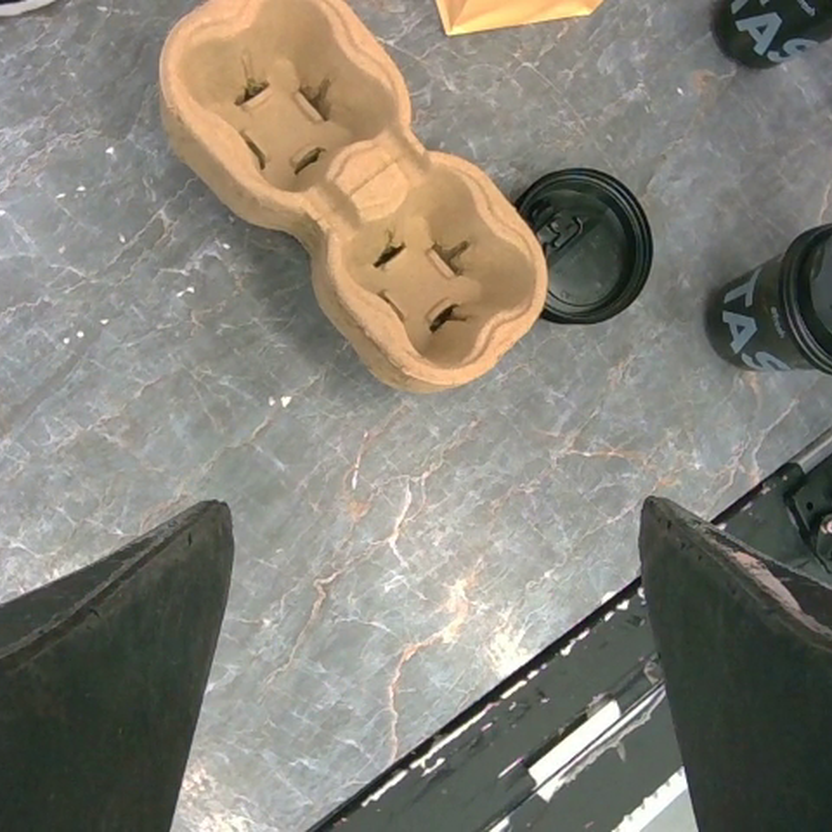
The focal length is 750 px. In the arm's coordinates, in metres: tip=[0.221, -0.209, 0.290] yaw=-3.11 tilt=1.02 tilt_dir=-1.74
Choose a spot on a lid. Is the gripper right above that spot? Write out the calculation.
Lid: pixel (579, 208)
Where the gripper would land: (275, 505)
Gap right in the picture ≈ 0.177 m
Gap up in the picture ≈ 0.179 m
Picture right, in the arm's axes = (cos(yaw), sin(yaw)) = (cos(-3.11), sin(-3.11)) = (-1.000, -0.032)
Picture up, in the arm's axes = (-sin(yaw), cos(yaw)) = (0.032, -1.000)
Move = gap right × picture right + gap up × picture up = 0.177 × (-1.000, -0.032) + 0.179 × (0.032, -1.000) = (-0.171, -0.185) m
Target = tip + move = (0.221, -0.209) + (-0.171, -0.185) = (0.050, -0.394) m
Length of the move = √((-0.171)² + (-0.185)²) = 0.252 m
Lined up (within 0.02 m)? 0.252 ≥ 0.02, so no
